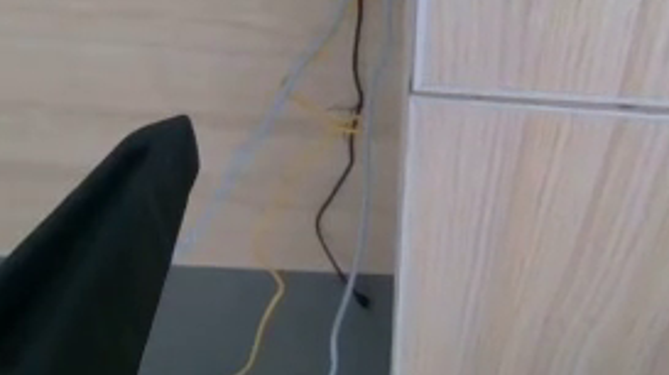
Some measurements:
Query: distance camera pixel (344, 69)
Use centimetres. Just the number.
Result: 104.4
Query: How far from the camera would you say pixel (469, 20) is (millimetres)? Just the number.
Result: 327
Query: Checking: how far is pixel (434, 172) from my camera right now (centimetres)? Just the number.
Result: 39.7
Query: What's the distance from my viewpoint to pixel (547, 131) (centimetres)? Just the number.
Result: 36.7
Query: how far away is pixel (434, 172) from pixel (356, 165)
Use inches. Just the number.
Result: 30.2
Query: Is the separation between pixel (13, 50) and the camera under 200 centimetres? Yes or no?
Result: yes
